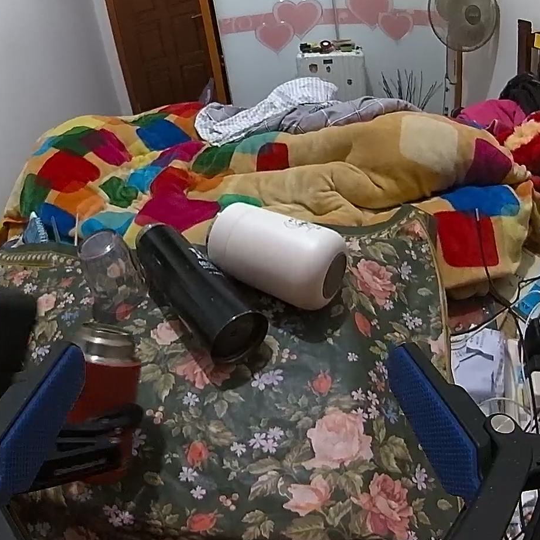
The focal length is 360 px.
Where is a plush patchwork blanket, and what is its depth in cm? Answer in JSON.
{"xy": [122, 174], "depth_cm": 95.9}
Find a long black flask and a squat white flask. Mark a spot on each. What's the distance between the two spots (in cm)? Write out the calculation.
Long black flask: pixel (200, 293), depth ~ 33.7 cm
Squat white flask: pixel (291, 258), depth ~ 33.1 cm
Gap in the image plane ~ 9.0 cm
Depth gap = 33.7 - 33.1 = 0.6 cm
Total distance = sqrt(gap in the image plane**2 + depth gap**2) = sqrt(9.0**2 + 0.6**2) = 9.0 cm
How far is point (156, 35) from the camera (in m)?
2.506
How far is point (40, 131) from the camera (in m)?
1.890
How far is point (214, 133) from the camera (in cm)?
108.7
